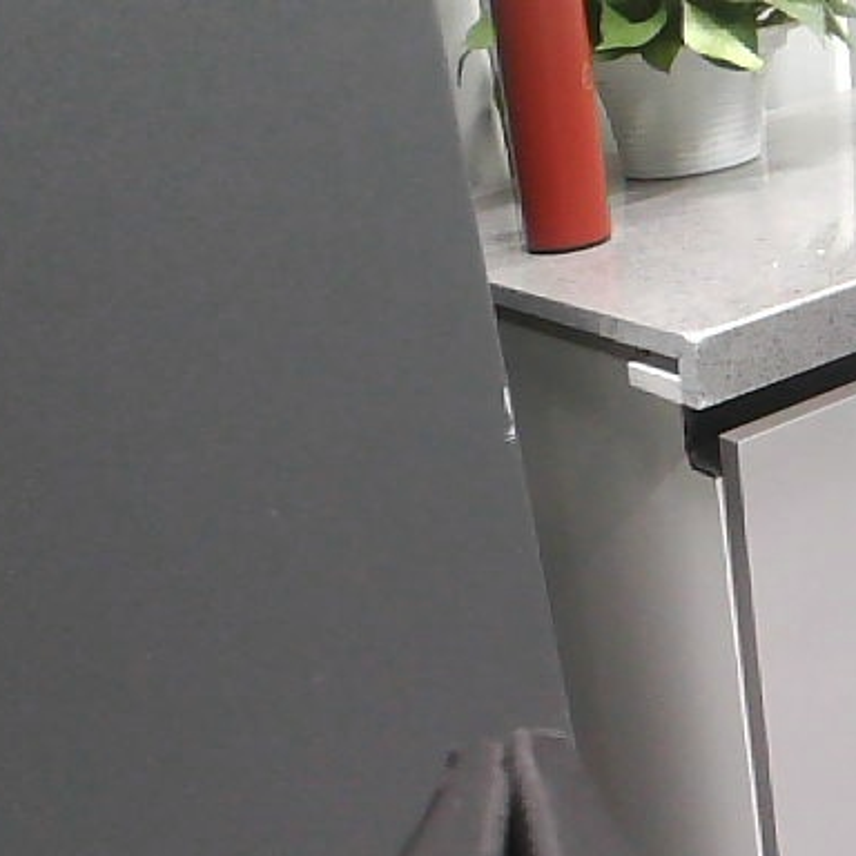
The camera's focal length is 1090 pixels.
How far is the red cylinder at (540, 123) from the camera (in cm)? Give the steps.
Physical size ≈ 6.6 cm
Edges: (509, 128), (596, 117)
Size in pixels = √((596 - 509)² + (128 - 117)²) = 88 px
Distance = focal length · physical size / size in pixels = 1090 · 6.6 / 88 = 81.8 cm
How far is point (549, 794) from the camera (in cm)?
9.8
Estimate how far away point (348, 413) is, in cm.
45.4
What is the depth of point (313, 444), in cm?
44.9
